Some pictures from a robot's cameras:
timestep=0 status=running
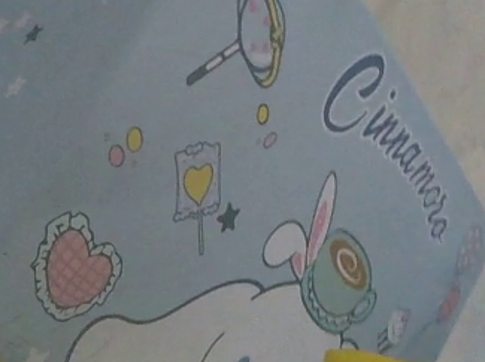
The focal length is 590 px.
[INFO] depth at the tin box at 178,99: 102 mm
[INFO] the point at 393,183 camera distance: 153 mm
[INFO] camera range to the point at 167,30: 98 mm
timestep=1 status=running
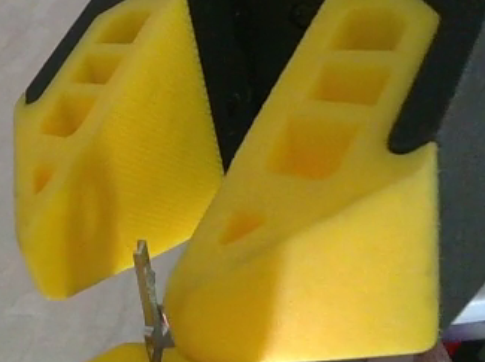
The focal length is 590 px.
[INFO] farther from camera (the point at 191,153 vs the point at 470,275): The point at 191,153
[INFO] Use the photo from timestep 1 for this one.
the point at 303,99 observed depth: 86 mm
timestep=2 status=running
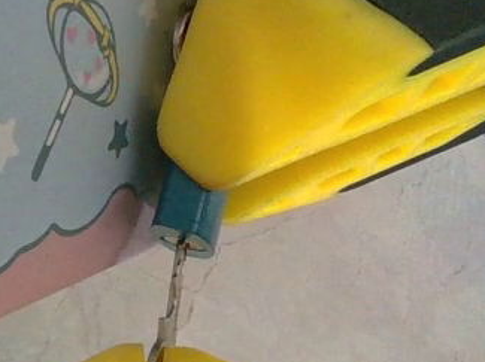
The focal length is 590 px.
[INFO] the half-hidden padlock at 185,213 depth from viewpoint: 95 mm
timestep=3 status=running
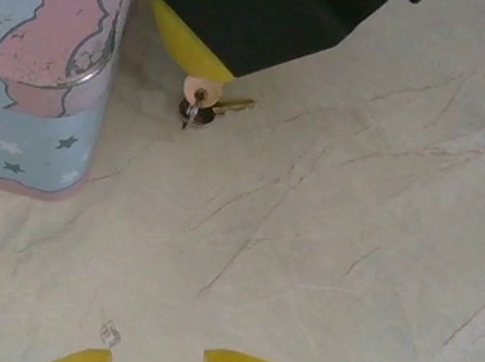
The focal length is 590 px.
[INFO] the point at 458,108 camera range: 255 mm
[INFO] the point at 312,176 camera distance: 222 mm
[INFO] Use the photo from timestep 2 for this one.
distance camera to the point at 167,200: 96 mm
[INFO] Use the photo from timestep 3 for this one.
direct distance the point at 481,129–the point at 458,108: 12 mm
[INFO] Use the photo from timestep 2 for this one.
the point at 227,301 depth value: 286 mm
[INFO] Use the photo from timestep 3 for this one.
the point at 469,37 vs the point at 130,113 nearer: The point at 130,113
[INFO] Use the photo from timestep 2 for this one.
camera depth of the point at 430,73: 84 mm
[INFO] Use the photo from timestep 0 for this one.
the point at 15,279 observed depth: 89 mm
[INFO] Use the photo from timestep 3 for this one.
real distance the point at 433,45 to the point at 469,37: 20 mm
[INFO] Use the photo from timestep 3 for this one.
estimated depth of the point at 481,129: 253 mm
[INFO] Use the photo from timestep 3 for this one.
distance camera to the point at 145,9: 233 mm
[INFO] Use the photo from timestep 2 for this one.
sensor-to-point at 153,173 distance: 103 mm
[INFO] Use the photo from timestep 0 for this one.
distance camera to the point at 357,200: 145 mm
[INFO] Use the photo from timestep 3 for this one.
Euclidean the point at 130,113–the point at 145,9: 50 mm
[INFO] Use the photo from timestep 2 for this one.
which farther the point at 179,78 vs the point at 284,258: The point at 284,258
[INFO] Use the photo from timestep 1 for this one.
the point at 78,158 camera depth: 97 mm
